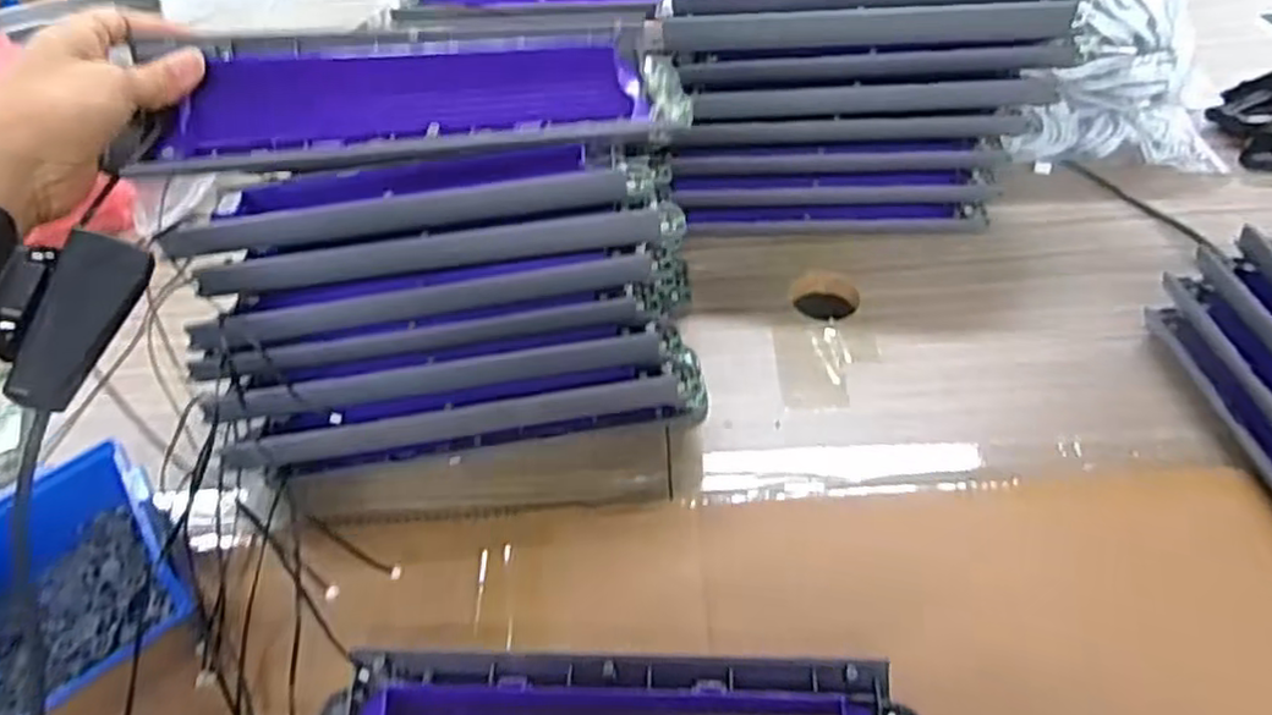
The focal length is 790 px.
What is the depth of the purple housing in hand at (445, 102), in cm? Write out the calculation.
Edge pixels: (165, 113), (681, 88)
Actual size ≈ 27.8 cm
Apparent size = √((681 − 165)² + (113 − 88)²) = 517 px
Distance from the camera = focal length × actual size ÷ apparent size = 790 × 27.8 ÷ 517 = 42.5 cm
